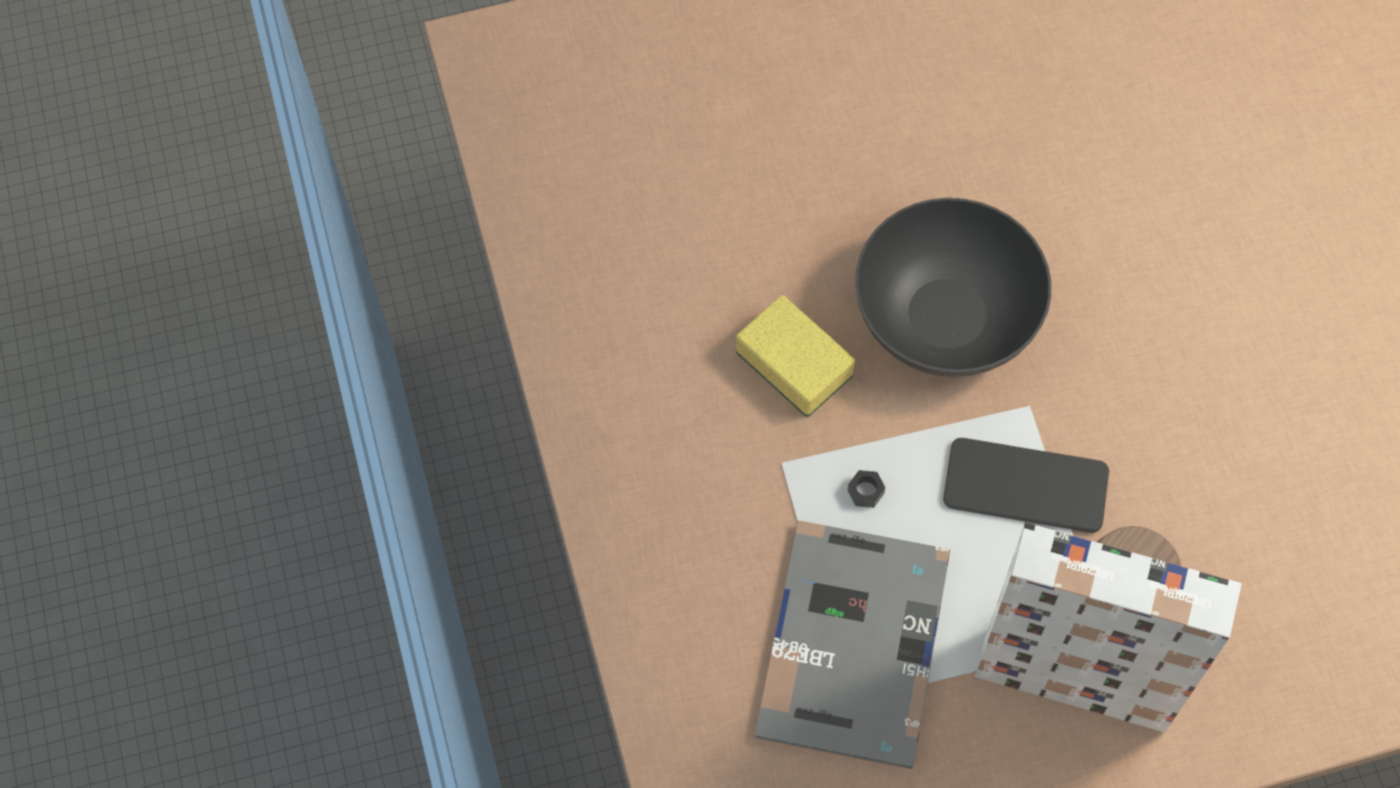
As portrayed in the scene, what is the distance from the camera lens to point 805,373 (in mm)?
2158

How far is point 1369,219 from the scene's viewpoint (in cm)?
226.8

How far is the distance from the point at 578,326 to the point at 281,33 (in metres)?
0.417

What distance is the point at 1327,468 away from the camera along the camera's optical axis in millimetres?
2153

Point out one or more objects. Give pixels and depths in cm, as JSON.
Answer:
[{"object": "phone", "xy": [1026, 485], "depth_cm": 213.8}, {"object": "nut", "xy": [870, 479], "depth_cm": 214.0}]

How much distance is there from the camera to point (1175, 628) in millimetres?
1797

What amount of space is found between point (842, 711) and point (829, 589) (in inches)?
4.79

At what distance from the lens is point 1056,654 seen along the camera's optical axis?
6.367ft

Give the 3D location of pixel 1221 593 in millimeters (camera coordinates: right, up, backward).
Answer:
(431, -165, -1795)

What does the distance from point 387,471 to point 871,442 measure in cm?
50.7

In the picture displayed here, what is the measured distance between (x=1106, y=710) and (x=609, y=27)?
35.98 inches

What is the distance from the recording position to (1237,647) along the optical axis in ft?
6.817

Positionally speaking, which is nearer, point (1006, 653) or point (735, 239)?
point (1006, 653)

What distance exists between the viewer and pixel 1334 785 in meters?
2.787

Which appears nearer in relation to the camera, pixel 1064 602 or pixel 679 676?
pixel 1064 602

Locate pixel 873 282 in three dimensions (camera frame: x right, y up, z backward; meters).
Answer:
(0.177, 0.114, -2.209)

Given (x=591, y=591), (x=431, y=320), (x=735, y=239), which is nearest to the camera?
(x=591, y=591)

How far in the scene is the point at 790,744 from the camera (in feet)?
6.694
